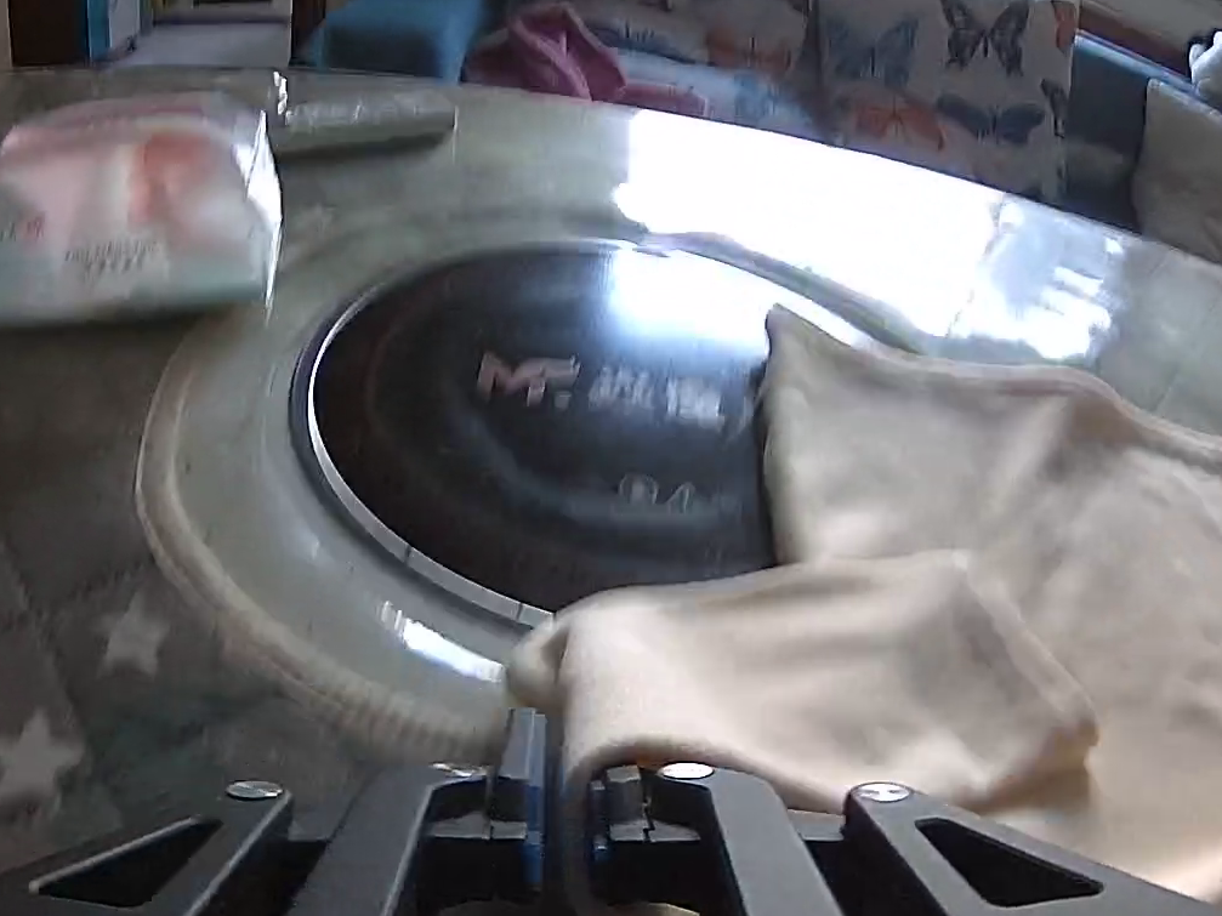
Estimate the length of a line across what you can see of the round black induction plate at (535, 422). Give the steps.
Actual span ≈ 15.7 cm
Opposite edges: (301, 395), (760, 456)
Apparent span = √((760 − 301)² + (456 − 395)²) = 463 px
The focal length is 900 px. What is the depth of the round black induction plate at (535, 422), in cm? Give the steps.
Depth = focal length × actual span / apparent span = 900 × 15.7 / 463 = 30.5 cm
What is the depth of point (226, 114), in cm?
31.5
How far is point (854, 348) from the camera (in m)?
0.352
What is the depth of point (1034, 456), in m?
0.316
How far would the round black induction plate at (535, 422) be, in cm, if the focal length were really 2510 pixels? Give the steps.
Depth = focal length × actual span / apparent span = 2510 × 15.7 / 463 = 85.1 cm
